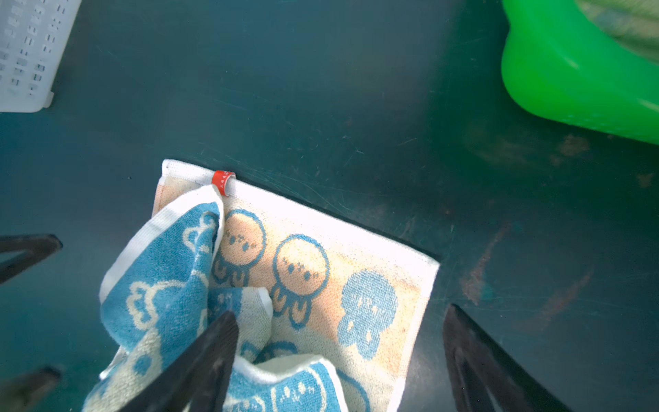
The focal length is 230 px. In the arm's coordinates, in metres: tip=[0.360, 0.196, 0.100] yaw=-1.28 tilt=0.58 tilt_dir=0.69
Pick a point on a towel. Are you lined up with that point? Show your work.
Towel: pixel (346, 282)
Spot straight below the gripper: (356, 267)
Gap right in the image: about -0.008 m
Gap up in the image: about -0.011 m
Image right, in the arm's axes = (cos(yaw), sin(yaw)) = (cos(-1.28), sin(-1.28)) = (0.287, -0.958)
Image up, in the arm's axes = (-sin(yaw), cos(yaw)) = (0.958, 0.287)
Move = gap right * image right + gap up * image up = -0.008 * (0.287, -0.958) + (-0.011) * (0.958, 0.287) = (-0.013, 0.005) m
Goal = tip + move = (0.360, 0.196) + (-0.013, 0.005) = (0.347, 0.201) m
Length of the move = sqrt((-0.013)^2 + 0.005^2) = 0.014 m
Lined up (within 0.02 m)? 0.014 < 0.02, so yes
